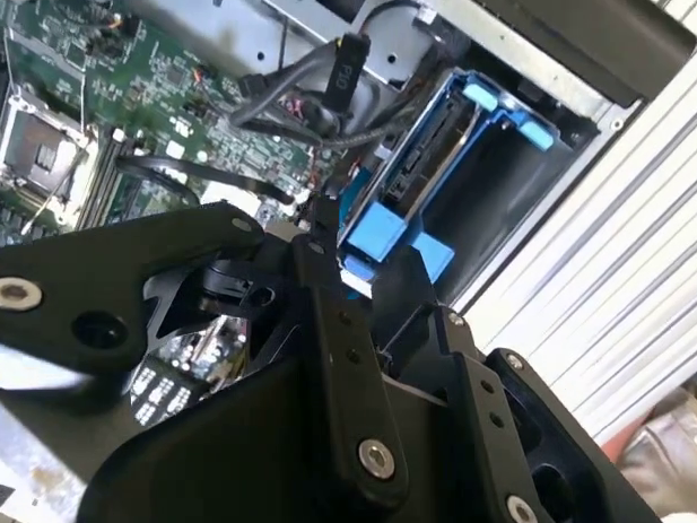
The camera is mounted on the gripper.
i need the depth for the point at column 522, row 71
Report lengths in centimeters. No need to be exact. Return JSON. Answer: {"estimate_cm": 19}
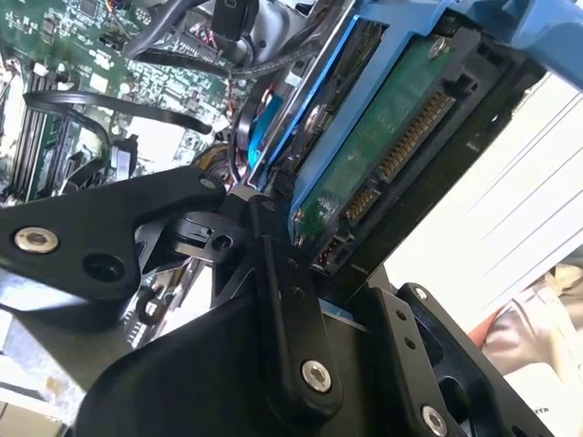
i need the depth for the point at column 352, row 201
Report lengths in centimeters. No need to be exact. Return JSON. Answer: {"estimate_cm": 10}
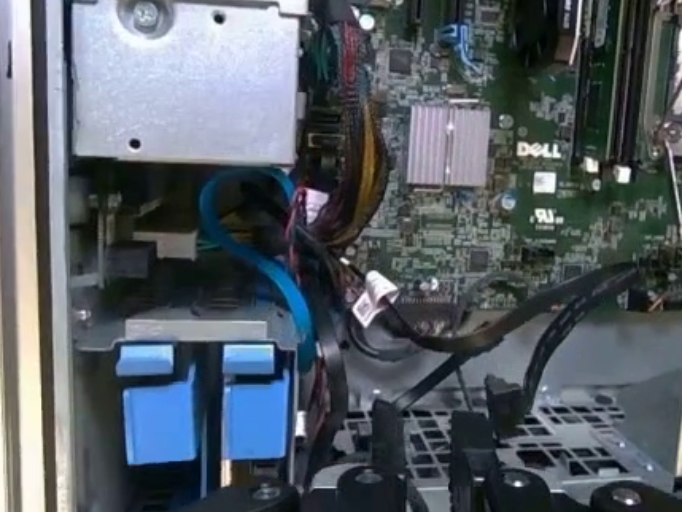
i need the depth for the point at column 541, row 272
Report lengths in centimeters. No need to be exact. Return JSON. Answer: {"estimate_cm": 36}
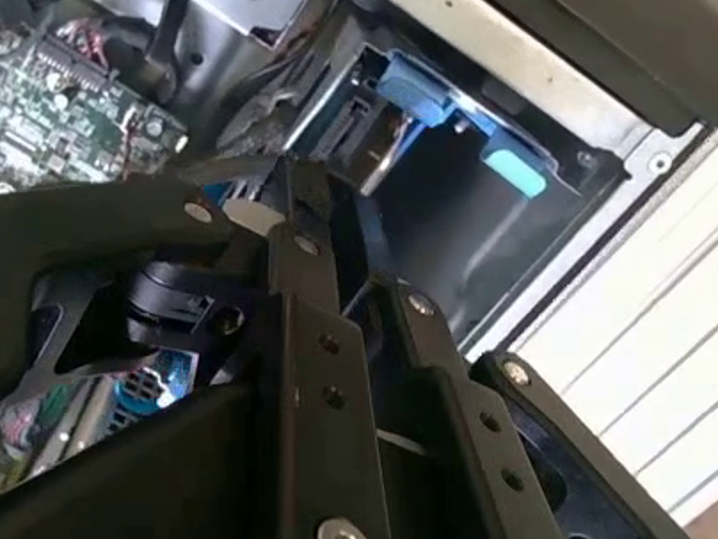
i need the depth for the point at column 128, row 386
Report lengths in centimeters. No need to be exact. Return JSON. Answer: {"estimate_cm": 26}
